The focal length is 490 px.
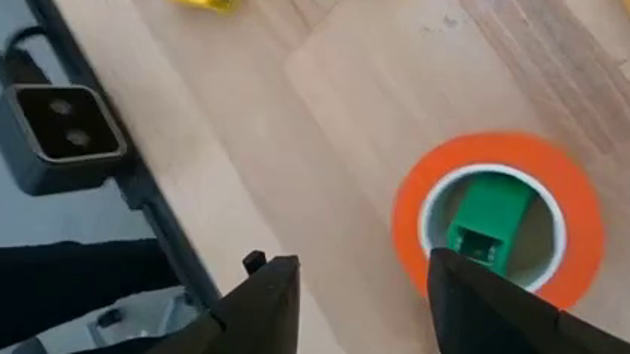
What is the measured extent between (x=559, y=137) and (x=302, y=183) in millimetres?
98

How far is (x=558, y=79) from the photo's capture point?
15.6 centimetres

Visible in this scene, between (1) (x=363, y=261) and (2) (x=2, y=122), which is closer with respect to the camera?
(1) (x=363, y=261)

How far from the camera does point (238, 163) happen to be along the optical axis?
22.0cm

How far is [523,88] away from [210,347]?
0.139m

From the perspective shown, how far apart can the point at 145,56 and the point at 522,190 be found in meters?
0.186

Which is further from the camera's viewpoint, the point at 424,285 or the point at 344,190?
the point at 344,190

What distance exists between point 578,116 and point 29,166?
216 millimetres

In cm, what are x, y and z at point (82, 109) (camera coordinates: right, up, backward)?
(-11.3, 3.3, -23.6)

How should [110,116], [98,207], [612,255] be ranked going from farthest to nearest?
[98,207] > [110,116] > [612,255]

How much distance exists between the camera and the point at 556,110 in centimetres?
15.7

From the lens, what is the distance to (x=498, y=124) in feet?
0.544

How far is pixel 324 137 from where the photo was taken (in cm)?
19.8

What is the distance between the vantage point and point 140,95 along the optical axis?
9.64 inches

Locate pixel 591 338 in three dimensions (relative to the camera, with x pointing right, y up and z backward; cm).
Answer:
(3.7, -2.2, -6.4)

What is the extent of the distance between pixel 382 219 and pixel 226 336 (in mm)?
130

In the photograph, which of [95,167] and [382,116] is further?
[95,167]

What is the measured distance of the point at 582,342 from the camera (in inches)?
2.49

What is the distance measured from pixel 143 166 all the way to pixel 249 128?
2.68 inches

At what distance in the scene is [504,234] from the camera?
137 millimetres

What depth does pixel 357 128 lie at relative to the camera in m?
0.191

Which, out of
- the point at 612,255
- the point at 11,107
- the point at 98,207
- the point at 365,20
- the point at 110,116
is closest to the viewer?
the point at 612,255

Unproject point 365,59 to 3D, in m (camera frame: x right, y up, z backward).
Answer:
(0.019, 0.045, -0.187)
